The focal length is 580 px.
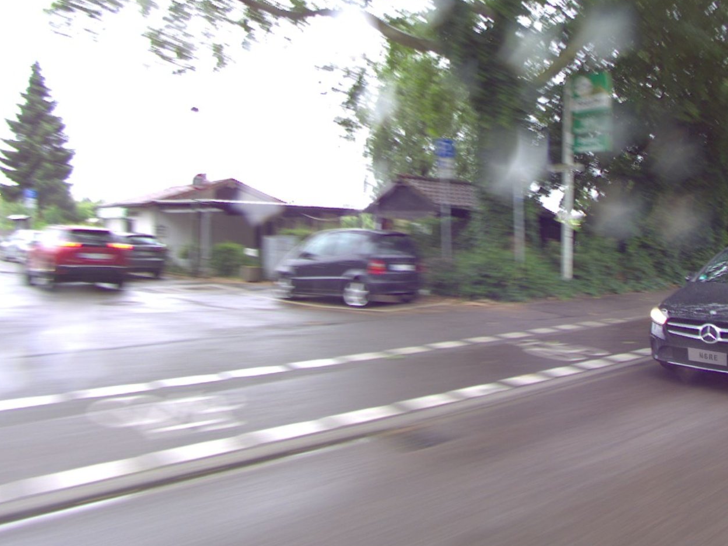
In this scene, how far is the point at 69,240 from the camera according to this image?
14.0m

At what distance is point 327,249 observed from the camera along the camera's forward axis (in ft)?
40.9

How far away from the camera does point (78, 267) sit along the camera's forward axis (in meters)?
13.9

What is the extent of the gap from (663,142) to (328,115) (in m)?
10.3

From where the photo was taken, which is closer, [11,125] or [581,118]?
[581,118]

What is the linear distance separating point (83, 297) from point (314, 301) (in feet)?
14.7

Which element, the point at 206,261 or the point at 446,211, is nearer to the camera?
the point at 446,211

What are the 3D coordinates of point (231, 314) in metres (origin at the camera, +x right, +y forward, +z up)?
(-2.05, 9.41, -0.62)

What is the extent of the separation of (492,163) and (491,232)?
58.9 inches

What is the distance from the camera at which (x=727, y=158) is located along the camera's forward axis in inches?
620

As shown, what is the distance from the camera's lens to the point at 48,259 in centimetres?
1390

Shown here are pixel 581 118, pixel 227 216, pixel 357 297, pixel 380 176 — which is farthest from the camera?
pixel 380 176

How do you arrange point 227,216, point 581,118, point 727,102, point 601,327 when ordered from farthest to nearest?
point 227,216 → point 727,102 → point 581,118 → point 601,327

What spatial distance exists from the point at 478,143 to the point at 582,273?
3.96 m

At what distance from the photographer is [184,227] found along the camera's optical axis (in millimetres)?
27095

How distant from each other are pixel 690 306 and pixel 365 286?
660 centimetres

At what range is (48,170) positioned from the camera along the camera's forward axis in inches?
1288

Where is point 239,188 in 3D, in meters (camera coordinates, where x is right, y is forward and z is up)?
(-5.94, 28.46, 3.95)

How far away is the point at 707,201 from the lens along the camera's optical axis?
18.8 m

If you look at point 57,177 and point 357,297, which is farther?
point 57,177

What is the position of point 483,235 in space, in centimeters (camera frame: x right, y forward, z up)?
(281, 1330, 82)

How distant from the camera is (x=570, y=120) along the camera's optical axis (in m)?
13.1

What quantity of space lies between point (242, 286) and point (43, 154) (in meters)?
23.5
